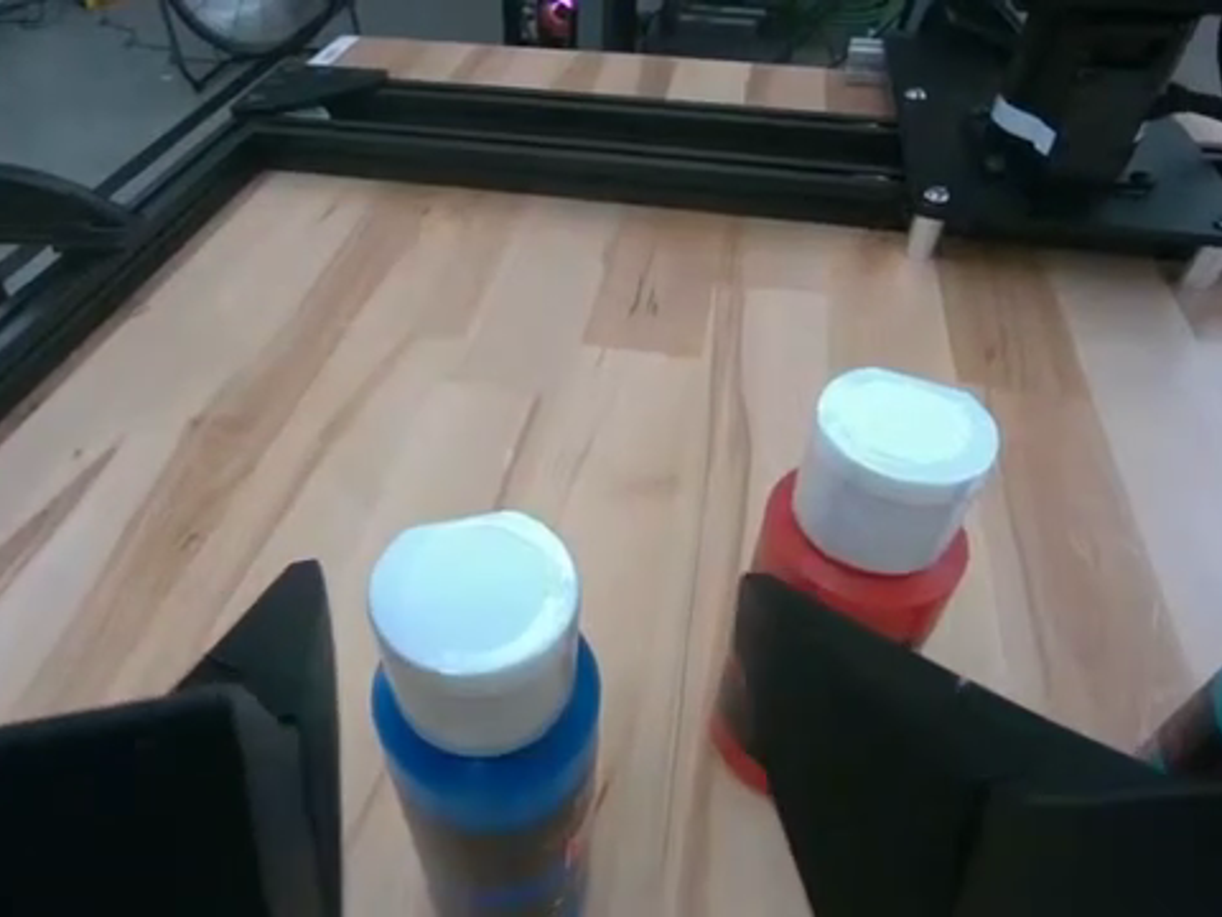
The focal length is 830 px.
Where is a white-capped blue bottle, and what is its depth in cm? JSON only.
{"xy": [487, 673], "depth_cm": 9.6}
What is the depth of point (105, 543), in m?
0.24
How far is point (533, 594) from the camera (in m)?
0.10
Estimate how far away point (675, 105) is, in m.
0.41
